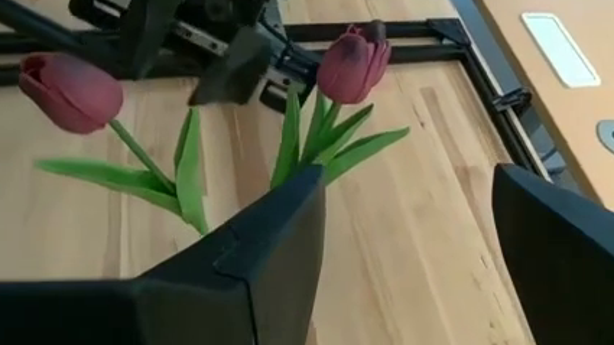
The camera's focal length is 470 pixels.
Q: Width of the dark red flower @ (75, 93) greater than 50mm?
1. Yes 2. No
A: 2
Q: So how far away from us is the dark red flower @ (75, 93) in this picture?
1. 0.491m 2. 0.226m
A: 2
